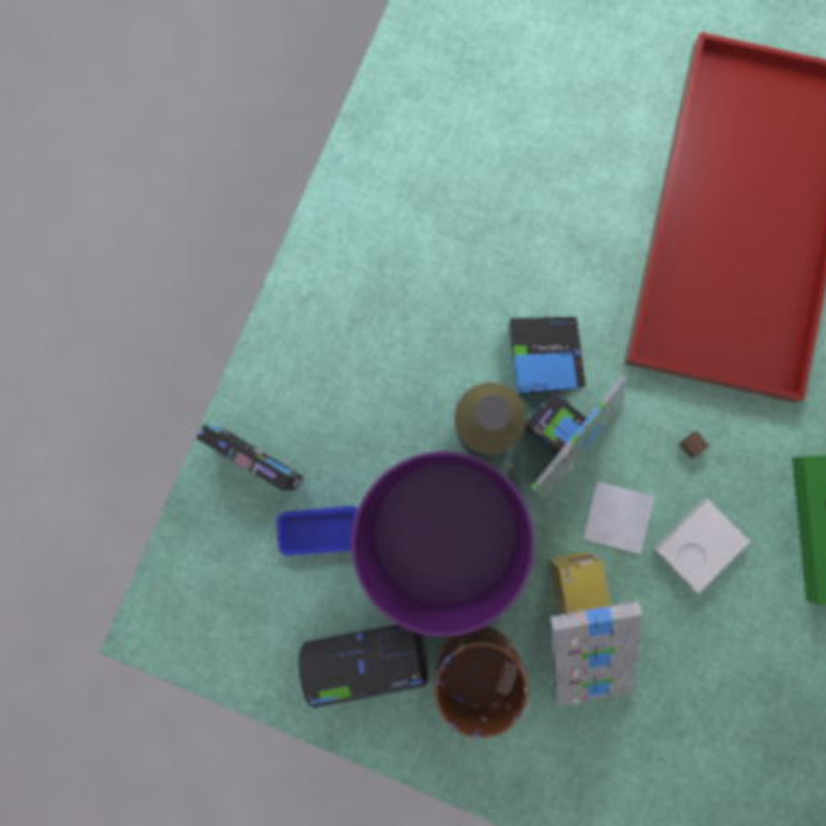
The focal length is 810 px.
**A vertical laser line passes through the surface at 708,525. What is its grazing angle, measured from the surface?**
around 90°

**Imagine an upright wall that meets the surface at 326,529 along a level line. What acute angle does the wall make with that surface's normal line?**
around 0°

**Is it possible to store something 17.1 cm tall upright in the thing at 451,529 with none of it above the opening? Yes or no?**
no

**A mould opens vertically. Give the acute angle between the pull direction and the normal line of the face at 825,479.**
around 0°

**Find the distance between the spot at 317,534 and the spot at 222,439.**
around 14.5 cm

